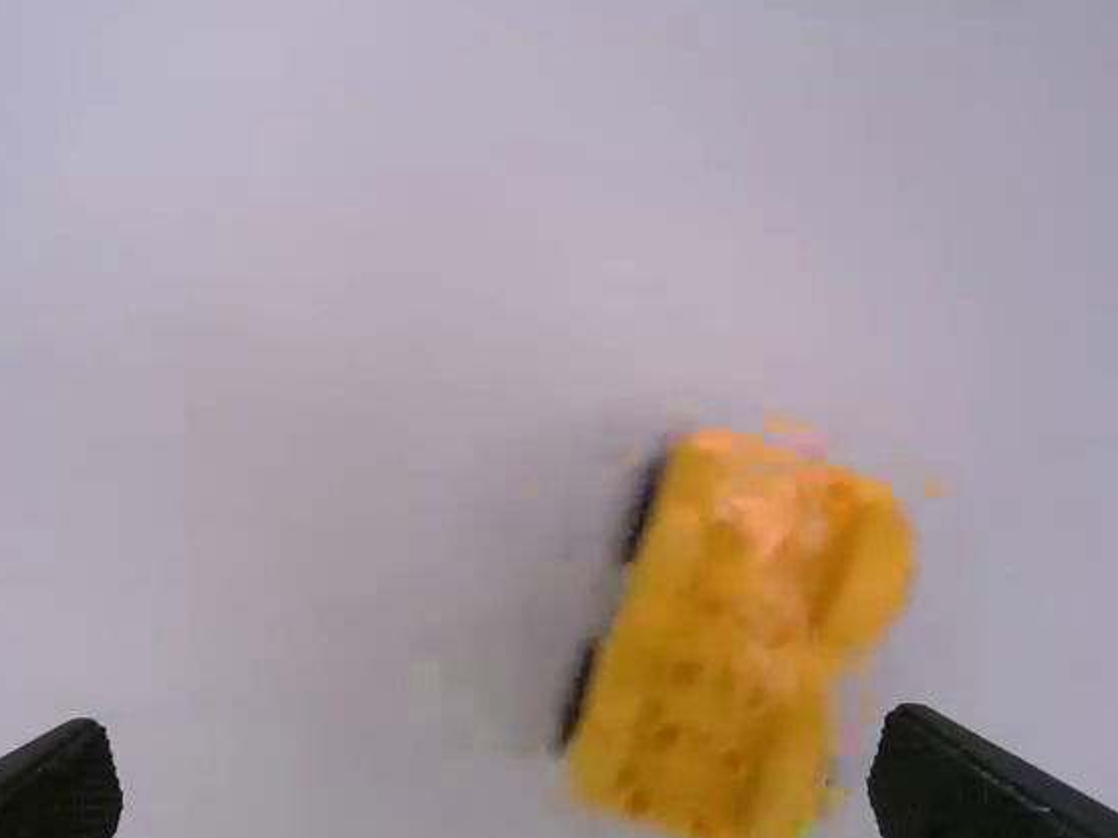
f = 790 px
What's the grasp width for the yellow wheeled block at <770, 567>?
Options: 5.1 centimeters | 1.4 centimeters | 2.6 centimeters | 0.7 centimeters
5.1 centimeters
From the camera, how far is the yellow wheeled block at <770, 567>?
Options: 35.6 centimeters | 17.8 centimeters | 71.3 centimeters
17.8 centimeters
